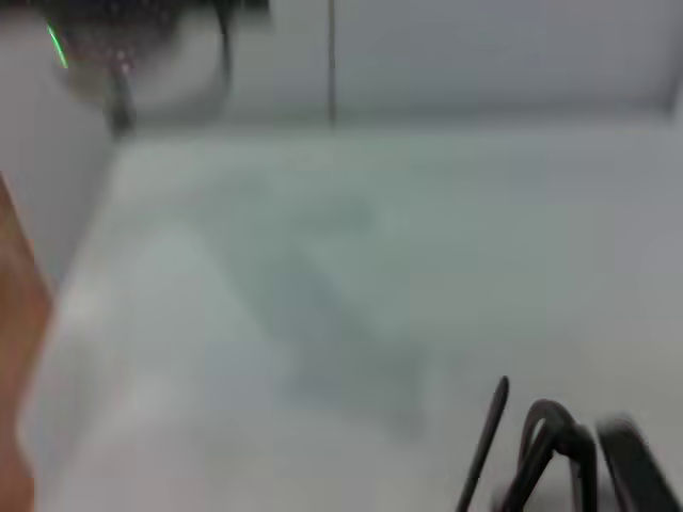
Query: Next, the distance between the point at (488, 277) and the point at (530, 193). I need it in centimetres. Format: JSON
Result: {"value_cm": 14.3}
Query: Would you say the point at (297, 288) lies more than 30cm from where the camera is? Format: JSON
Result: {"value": true}
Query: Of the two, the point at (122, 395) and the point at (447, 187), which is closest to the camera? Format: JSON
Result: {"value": "point at (122, 395)"}
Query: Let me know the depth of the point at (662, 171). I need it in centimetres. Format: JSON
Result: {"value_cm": 67.1}
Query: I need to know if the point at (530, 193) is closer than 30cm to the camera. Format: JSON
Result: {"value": false}
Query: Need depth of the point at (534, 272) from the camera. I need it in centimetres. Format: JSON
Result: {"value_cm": 52.8}
